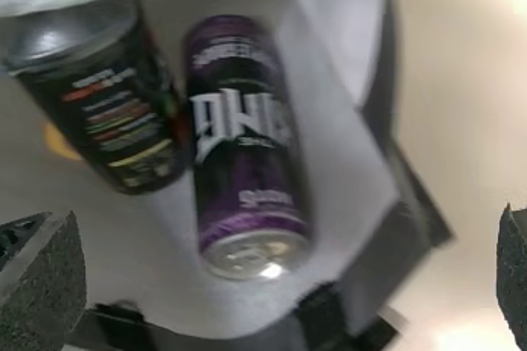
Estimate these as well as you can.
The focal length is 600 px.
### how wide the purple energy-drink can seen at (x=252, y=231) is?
The purple energy-drink can seen at (x=252, y=231): about 5.4 centimeters.

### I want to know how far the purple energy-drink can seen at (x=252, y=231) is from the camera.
Approximately 28.1 centimeters.

